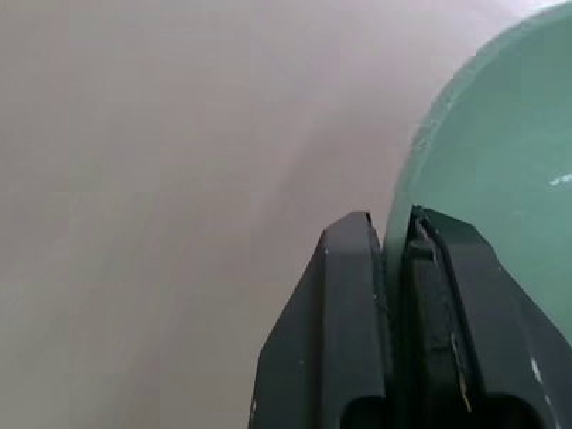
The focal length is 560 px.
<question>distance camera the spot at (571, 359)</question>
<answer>63mm</answer>
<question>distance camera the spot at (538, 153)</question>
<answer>126mm</answer>
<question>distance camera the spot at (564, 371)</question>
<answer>61mm</answer>
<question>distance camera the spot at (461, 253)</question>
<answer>75mm</answer>
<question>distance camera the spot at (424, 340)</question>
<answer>66mm</answer>
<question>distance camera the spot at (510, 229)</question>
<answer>127mm</answer>
